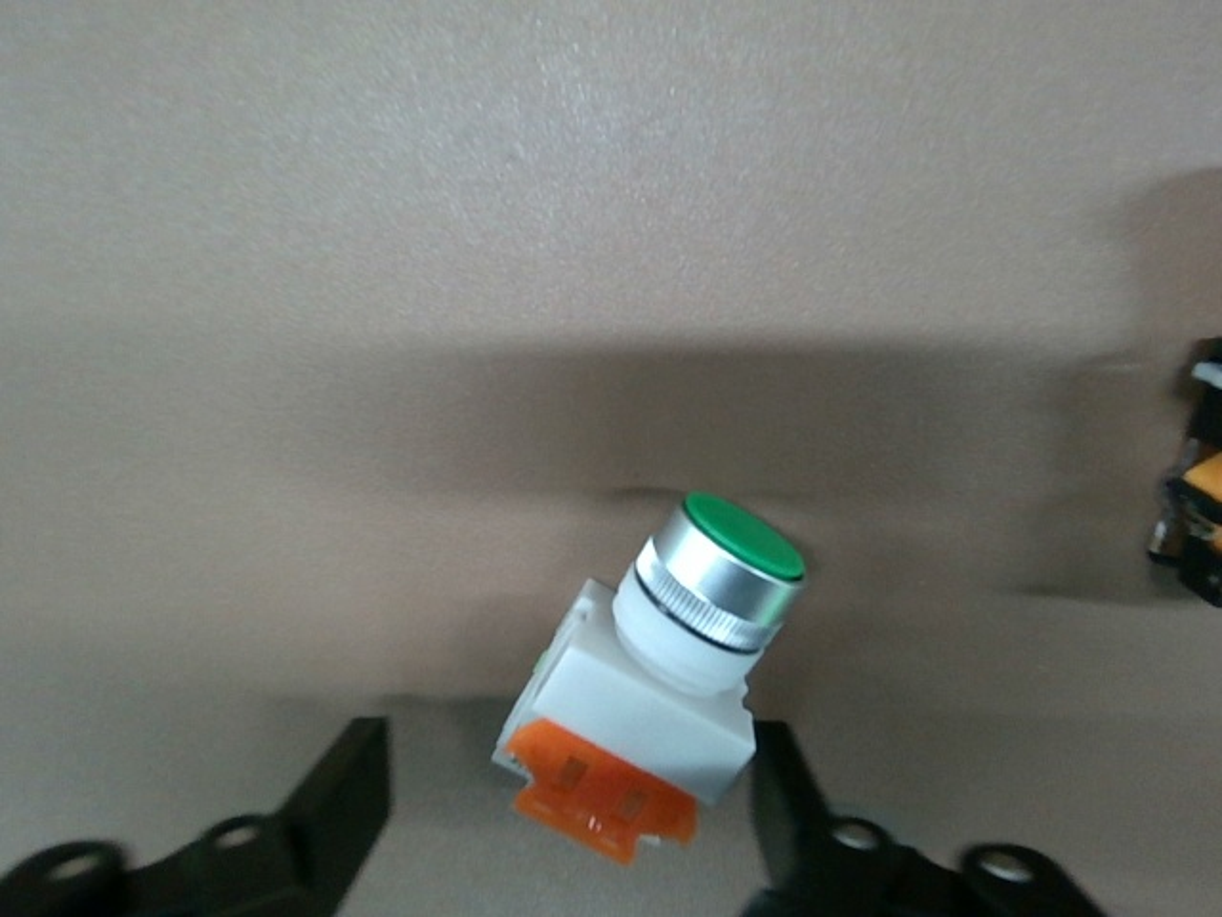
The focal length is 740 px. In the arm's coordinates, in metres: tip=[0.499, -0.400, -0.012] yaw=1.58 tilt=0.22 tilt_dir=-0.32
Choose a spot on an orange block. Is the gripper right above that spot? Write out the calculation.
Orange block: at (587, 793)
Spot straight below the gripper: (570, 746)
Error right in the picture ≈ 0.008 m
Error up in the picture ≈ 0.015 m (measured in the arm's xy plane; from this camera angle, the point appears below the landing spot)
Picture right, in the arm's axes = (cos(yaw), sin(yaw)) = (cos(1.58), sin(1.58)) = (-0.009, 1.000)
Picture up, in the arm's axes = (-sin(yaw), cos(yaw)) = (-1.000, -0.009)
Move = error right × picture right + error up × picture up = 0.008 × (-0.009, 1.000) + 0.015 × (-1.000, -0.009) = (-0.015, 0.008) m
Target = tip + move = (0.499, -0.400) + (-0.015, 0.008) = (0.484, -0.392) m
Length of the move = √((-0.015)² + 0.008²) = 0.017 m
Lined up (within 0.02 m)? 0.017 < 0.02, so yes
